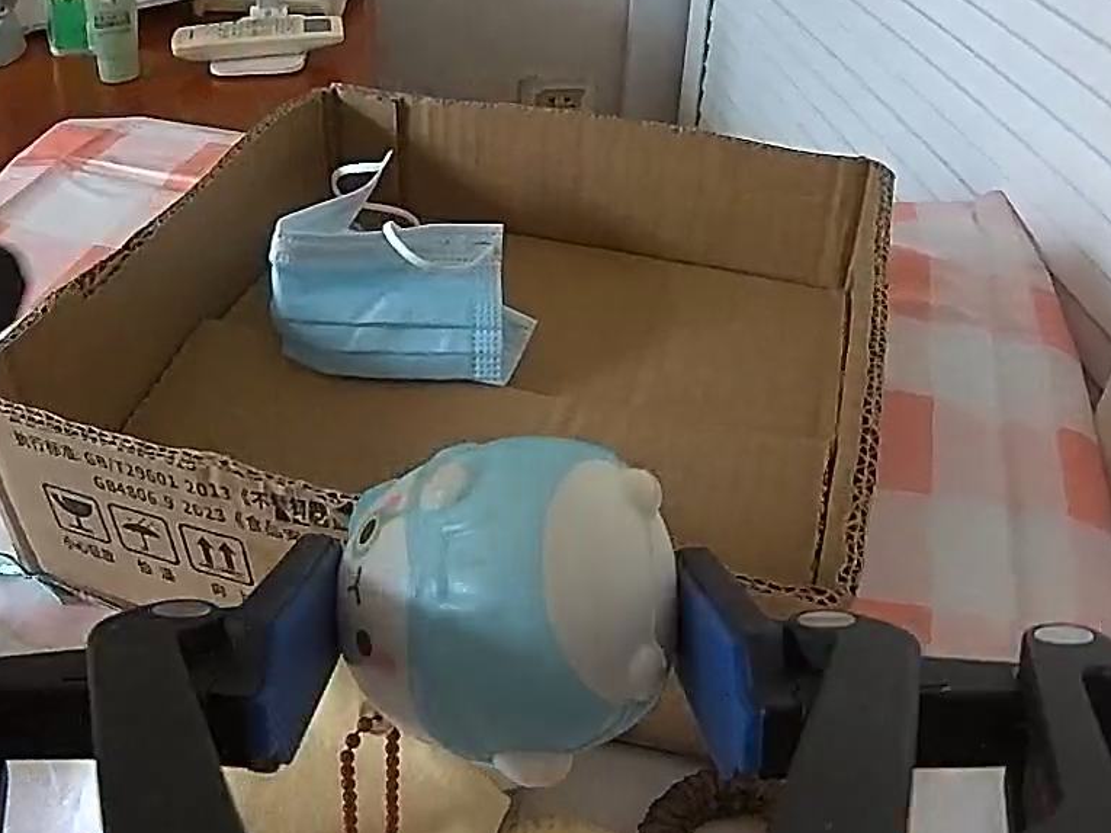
how wide would u say the blue-white round toy at (509, 574) is
=> About 3.9cm
Can you tell how far the blue-white round toy at (509, 574) is from the camera?
=> About 11.7cm
